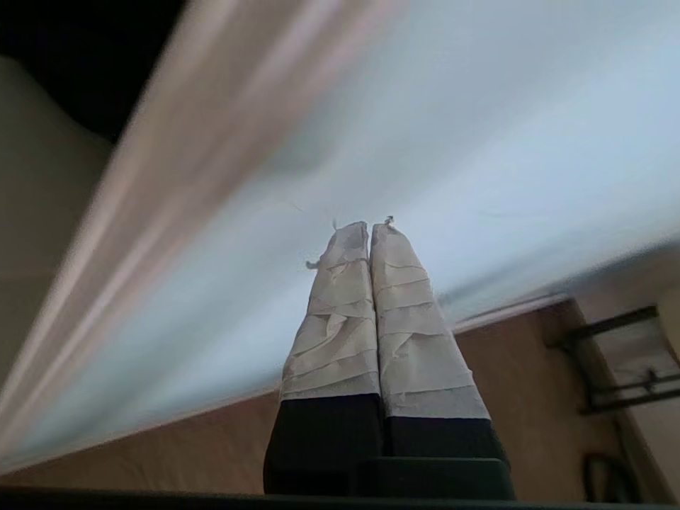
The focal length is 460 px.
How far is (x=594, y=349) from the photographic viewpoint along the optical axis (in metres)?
2.073

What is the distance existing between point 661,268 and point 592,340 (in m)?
0.420

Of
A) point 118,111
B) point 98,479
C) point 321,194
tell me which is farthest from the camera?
point 98,479

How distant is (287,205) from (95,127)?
299 mm

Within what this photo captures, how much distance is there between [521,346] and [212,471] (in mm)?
1414

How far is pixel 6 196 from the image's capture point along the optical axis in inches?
13.82

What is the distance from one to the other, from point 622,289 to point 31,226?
7.129ft

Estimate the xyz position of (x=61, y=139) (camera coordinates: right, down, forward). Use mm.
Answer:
(-250, -104, 403)

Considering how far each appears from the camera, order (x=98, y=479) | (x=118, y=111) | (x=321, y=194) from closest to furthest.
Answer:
(x=321, y=194) → (x=118, y=111) → (x=98, y=479)

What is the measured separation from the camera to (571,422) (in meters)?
1.797

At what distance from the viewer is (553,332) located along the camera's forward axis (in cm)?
209.4

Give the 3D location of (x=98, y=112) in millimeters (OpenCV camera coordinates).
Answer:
(-196, -116, 365)

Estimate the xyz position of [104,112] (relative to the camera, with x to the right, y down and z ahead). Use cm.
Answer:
(-19.0, -11.5, 36.4)

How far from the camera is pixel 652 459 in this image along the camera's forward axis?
6.154 ft

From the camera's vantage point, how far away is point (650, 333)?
1923 mm

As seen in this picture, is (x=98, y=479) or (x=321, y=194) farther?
(x=98, y=479)

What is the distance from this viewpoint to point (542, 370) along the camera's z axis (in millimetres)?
1874

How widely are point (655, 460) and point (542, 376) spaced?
1.881 feet

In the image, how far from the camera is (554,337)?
2.079 m

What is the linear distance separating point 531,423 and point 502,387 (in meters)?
0.162

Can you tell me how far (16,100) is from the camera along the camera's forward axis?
1.294 ft

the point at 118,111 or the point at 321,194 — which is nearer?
the point at 321,194
